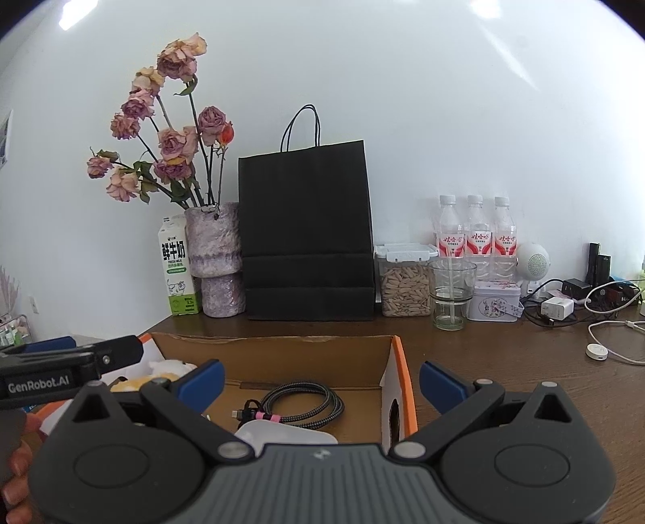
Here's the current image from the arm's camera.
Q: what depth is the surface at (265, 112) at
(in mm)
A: 579mm
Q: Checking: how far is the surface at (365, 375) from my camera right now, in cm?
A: 33.2cm
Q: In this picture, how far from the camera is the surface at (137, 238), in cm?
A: 73.6cm
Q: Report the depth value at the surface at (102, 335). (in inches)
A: 34.9in
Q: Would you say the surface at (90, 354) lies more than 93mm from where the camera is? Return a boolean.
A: true
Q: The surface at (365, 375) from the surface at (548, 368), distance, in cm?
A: 25.8cm
